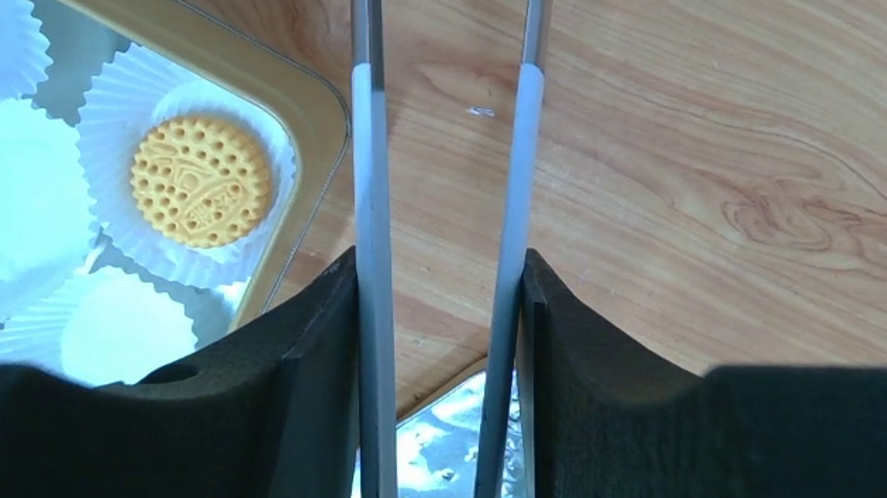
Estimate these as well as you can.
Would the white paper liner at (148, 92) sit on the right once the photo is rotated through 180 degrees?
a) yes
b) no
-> a
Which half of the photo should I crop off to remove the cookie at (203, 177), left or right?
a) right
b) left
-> b
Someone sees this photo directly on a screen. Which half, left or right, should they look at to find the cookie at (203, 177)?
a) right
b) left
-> b
